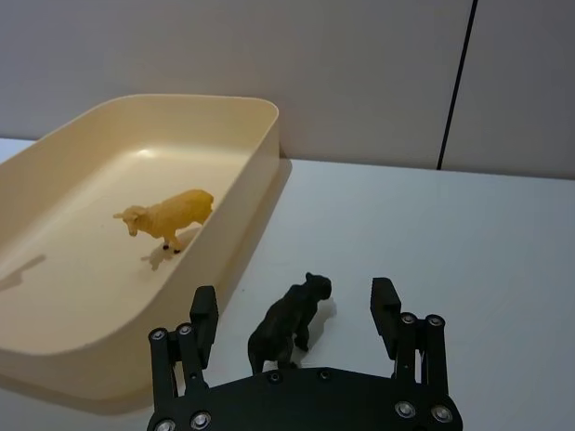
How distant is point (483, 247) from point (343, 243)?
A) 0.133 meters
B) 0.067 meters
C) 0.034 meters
A)
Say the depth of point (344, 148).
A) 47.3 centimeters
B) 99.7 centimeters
A)
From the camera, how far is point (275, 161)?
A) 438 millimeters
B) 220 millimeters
A)
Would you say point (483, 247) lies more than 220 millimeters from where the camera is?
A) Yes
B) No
A)
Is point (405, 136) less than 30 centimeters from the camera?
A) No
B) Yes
A)
